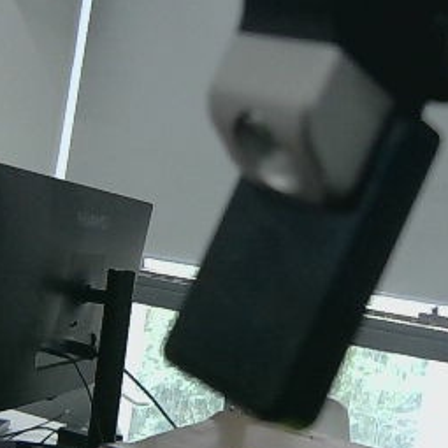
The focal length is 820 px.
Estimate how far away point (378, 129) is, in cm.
8.2
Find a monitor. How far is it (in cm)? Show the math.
Position in the image: (43, 317)
Edge pixels: (27, 408), (68, 181)
Span in the image = √((68 − 27)² + (408 − 181)²) = 231 px
Real span ≈ 31.7 cm
Distance = focal length × real span ÷ span in the image = 820 × 31.7 ÷ 231 = 112.5 cm
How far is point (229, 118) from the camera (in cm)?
8.4
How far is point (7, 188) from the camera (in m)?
0.978
